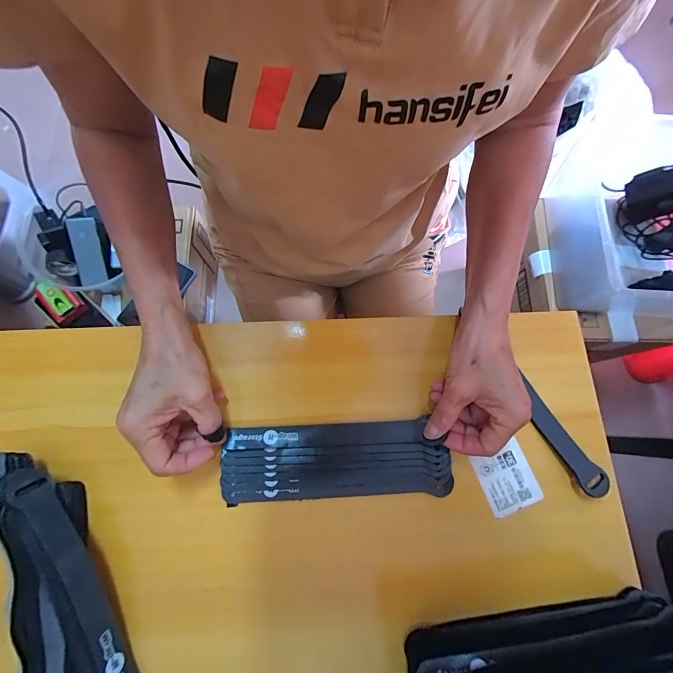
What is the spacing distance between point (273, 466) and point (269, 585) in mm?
91

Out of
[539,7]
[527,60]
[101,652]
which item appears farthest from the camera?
[101,652]

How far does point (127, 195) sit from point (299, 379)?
0.218 m

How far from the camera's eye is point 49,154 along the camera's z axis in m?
1.004

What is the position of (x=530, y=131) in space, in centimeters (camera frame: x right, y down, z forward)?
(16.9, -17.9, 29.1)

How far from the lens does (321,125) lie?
20.4cm

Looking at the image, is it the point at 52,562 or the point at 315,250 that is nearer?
the point at 52,562

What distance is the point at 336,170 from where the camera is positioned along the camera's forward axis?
0.241 metres

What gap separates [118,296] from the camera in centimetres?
67.2

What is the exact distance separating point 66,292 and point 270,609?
2.179 feet

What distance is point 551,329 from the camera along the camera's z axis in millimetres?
352

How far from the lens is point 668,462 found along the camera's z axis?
84.9cm

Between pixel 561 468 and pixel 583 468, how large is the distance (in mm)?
16

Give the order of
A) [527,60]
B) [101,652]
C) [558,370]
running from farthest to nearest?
[558,370]
[101,652]
[527,60]

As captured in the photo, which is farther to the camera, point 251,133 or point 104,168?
point 104,168

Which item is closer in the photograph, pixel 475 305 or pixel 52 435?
pixel 475 305

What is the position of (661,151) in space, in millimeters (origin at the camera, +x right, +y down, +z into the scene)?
(616, -351, 633)

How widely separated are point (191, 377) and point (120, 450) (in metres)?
0.120

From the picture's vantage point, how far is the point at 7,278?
79.7 centimetres

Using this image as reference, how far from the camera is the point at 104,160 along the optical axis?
0.279 m

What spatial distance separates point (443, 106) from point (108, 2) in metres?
0.178

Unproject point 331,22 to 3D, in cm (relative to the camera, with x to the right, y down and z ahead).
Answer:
(-0.2, -14.6, 15.5)

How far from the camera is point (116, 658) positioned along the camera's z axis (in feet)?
0.814
